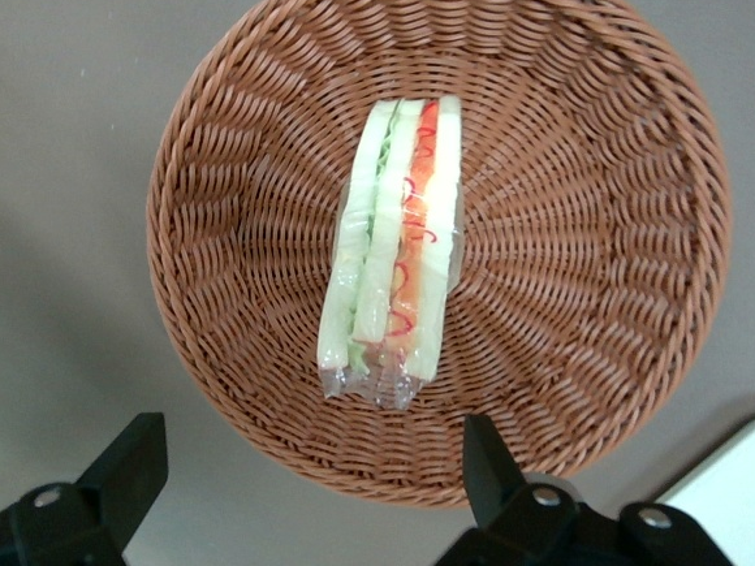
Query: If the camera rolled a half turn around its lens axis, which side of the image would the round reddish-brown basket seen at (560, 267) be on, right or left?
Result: left
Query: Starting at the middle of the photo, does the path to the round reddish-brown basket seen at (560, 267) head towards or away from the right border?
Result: towards
